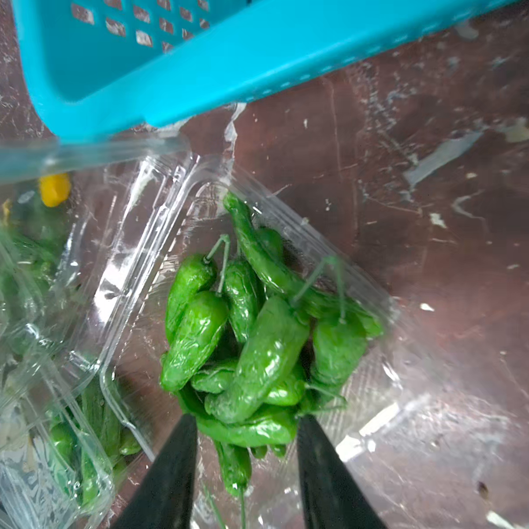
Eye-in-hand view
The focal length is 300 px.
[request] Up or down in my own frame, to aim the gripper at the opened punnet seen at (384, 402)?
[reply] To aim directly at the opened punnet seen at (384, 402), the end effector must shift, in its own frame, down.
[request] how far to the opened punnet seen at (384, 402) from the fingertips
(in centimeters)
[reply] The fingertips are 10.5 centimeters from the opened punnet seen at (384, 402).
